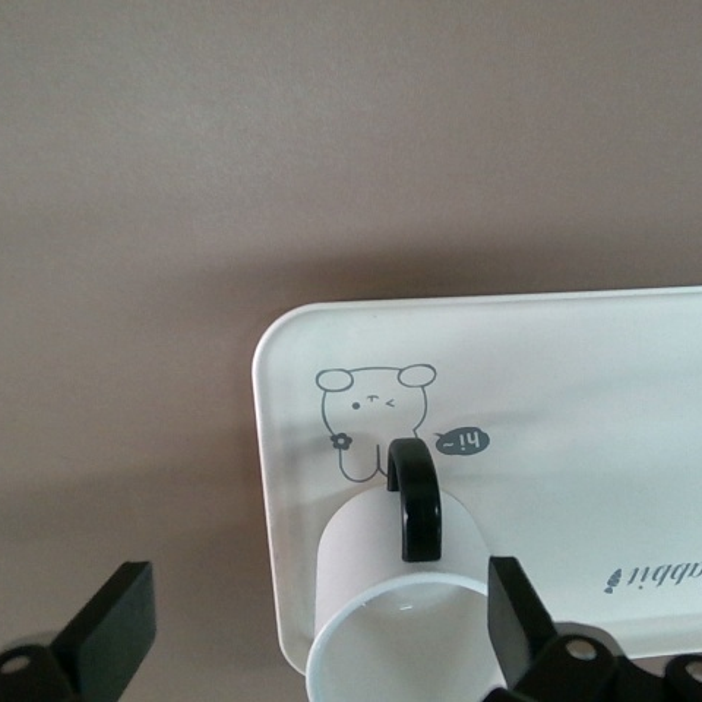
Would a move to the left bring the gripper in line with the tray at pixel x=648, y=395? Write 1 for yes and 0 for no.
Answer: 0
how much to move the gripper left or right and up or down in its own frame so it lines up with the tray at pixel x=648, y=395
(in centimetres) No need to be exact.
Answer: Move the gripper 16cm right and 3cm up.
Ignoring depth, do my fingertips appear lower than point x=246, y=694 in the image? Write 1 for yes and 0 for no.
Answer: 0.
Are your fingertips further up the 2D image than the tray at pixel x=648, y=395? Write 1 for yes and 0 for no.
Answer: 0.
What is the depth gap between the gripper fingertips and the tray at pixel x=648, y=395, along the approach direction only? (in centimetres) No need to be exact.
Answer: That'd be 13cm.
